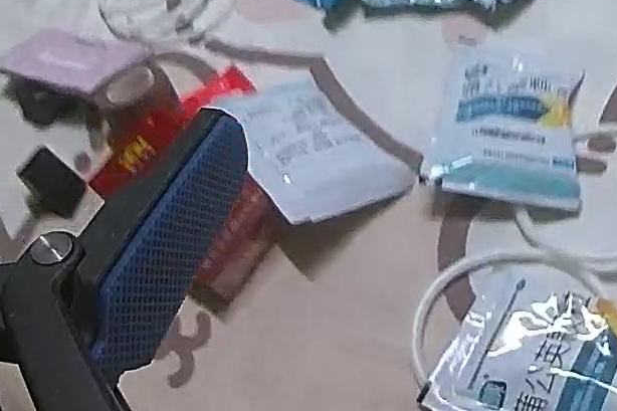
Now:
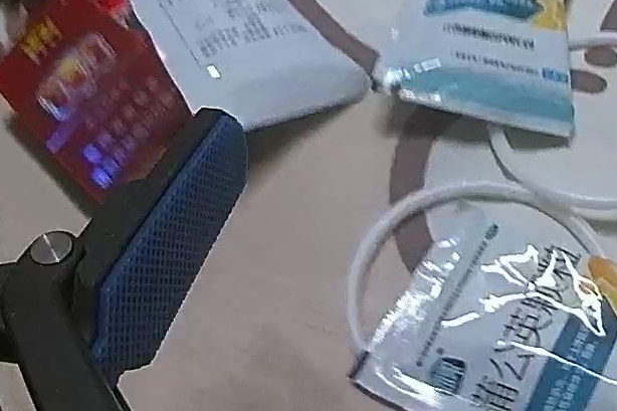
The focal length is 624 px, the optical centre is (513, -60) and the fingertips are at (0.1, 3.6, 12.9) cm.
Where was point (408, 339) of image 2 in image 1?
[460, 370]
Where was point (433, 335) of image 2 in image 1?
[480, 364]
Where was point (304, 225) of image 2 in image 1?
[373, 291]
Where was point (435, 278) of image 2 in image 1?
[479, 323]
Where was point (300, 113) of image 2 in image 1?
[363, 204]
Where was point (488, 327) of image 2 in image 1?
[523, 355]
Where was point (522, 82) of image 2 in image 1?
[537, 170]
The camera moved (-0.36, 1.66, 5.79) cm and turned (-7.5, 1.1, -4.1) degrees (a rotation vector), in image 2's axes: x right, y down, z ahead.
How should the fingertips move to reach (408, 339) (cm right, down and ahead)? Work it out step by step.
Match in image 1: (460, 370)
Lens distortion: too large to triangulate
Depth by eye ≈ 14.7 cm
Right of the camera ≈ -3.0 cm
Down from the camera ≈ 11.2 cm
From the fingertips = (right, down, depth) − fingertips = (-3.0, 11.2, 14.7) − (0.1, 3.6, 12.9) = (-3.1, 7.6, 1.8) cm
Between the fingers? no
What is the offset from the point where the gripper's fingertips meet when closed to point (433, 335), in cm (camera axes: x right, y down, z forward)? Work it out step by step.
Match in image 1: (480, 364)
Lens distortion: too large to triangulate
Depth by eye ≈ 14.7 cm
Right of the camera ≈ -2.2 cm
Down from the camera ≈ 11.0 cm
From the fingertips = (right, down, depth) − fingertips = (-2.2, 11.0, 14.7) − (0.1, 3.6, 12.9) = (-2.3, 7.4, 1.8) cm
Between the fingers? no
